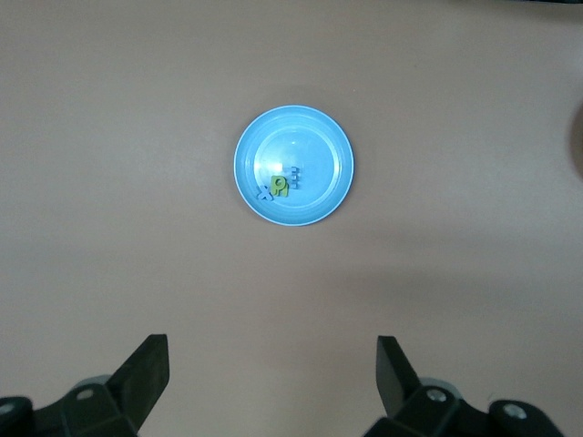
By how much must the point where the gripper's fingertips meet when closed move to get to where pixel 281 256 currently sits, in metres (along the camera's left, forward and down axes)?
(0.013, 0.459, -0.003)

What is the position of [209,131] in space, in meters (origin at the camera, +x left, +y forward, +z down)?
(0.145, 0.608, -0.157)

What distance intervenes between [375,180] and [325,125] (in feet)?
0.419

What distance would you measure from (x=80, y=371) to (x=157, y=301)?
20.2 cm

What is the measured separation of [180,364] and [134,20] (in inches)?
24.03

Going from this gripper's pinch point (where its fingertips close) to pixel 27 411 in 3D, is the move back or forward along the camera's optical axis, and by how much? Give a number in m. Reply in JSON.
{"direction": "back", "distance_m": 0.066}

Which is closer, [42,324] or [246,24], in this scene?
[246,24]

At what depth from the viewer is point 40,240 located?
2.070ft

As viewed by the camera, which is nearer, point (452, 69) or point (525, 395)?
point (452, 69)

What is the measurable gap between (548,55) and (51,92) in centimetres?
84.7

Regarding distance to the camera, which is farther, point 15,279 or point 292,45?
point 15,279

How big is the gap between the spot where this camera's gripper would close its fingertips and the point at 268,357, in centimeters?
51.2

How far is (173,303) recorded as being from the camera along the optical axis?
0.636 meters

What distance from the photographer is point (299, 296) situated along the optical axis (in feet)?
2.065

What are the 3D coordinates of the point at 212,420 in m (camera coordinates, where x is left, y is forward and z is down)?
(0.152, 0.654, 0.369)

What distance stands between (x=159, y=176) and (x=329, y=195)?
297 mm

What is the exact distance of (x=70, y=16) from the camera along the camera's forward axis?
59.6 centimetres

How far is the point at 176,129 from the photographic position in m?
0.609

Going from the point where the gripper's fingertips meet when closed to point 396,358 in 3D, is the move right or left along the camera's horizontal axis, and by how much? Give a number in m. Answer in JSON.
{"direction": "right", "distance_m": 0.048}

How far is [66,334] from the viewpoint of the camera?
0.645m

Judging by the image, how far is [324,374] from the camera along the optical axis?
641 millimetres

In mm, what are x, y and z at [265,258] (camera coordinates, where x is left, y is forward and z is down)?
(51, 625, 63)

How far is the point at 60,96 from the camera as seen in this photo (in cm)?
60.8

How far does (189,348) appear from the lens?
0.643 meters

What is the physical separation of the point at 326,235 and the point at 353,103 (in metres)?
0.230
